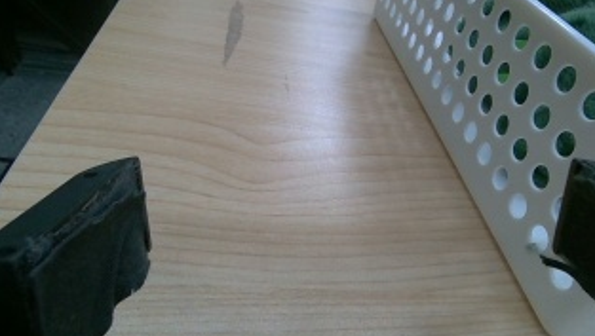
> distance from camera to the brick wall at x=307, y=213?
no brick wall visible
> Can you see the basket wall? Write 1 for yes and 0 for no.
1
